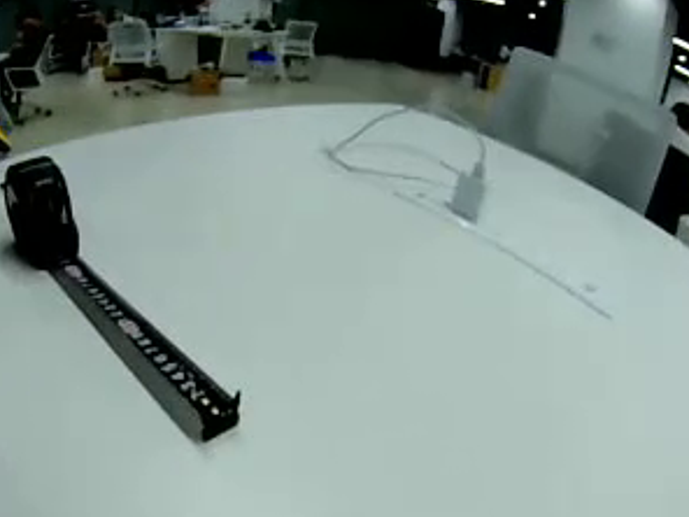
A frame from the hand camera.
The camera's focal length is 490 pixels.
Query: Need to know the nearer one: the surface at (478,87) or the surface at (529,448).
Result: The surface at (529,448).
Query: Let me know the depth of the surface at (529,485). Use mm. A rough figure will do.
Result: 251 mm.
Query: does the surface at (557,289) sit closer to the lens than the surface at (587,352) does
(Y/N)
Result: N.
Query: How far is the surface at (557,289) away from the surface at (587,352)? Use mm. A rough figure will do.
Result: 100 mm.
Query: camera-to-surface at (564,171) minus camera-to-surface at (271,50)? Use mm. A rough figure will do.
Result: -3503 mm.
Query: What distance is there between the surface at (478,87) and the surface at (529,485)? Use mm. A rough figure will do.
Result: 6037 mm.
